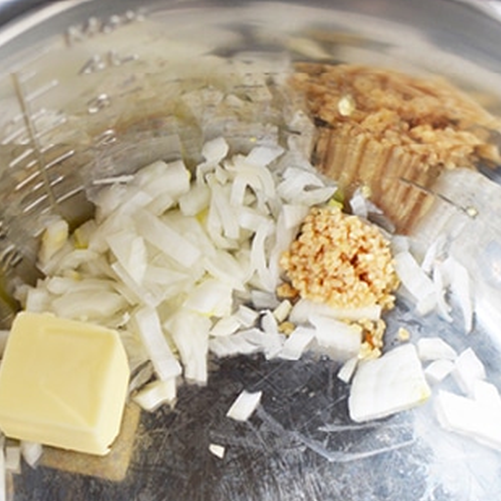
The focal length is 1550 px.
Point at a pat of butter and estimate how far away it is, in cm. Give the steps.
Location: (60, 383)
Endpoints: (12, 325), (112, 440)
Span in the image = √((112 − 12)² + (440 − 325)²) = 152 px
True span ≈ 4.1 cm
Distance = focal length × true span / span in the image = 1550 × 4.1 / 152 = 41.8 cm
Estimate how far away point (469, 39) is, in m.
0.37
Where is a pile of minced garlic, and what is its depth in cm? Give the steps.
Location: (342, 268)
Endpoints: (305, 218), (383, 341)
Span in the image = √((383 − 305)² + (341 − 218)²) = 146 px
True span ≈ 4.1 cm
Distance = focal length × true span / span in the image = 1550 × 4.1 / 146 = 43.5 cm
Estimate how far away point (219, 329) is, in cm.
43.8
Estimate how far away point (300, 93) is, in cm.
41.7
